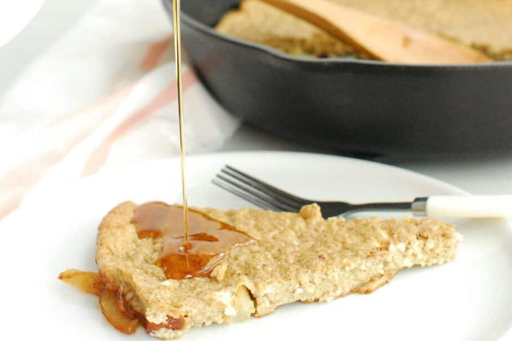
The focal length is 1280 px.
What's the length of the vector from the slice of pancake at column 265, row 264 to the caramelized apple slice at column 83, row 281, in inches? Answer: 2.4 inches
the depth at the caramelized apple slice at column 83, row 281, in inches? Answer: 16.8 inches
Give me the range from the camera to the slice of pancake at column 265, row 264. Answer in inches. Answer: 16.5 inches
